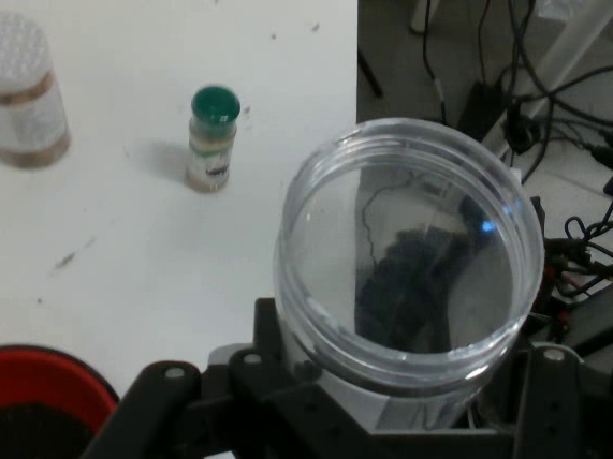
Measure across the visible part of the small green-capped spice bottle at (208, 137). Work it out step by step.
Actual span ≈ 3.4 cm
Endpoints: (189, 136), (233, 140)
Span in the image = √((233 - 189)² + (140 - 136)²) = 44 px
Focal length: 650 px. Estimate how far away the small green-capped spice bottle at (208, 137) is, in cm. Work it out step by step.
Depth = focal length × actual span / span in the image = 650 × 3.4 / 44 = 50.2 cm
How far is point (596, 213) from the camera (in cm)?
127.7
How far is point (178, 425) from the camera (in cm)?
13.3
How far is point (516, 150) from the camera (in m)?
0.799
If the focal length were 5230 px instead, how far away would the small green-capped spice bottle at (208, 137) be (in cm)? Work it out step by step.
Depth = focal length × actual span / span in the image = 5230 × 3.4 / 44 = 404.1 cm
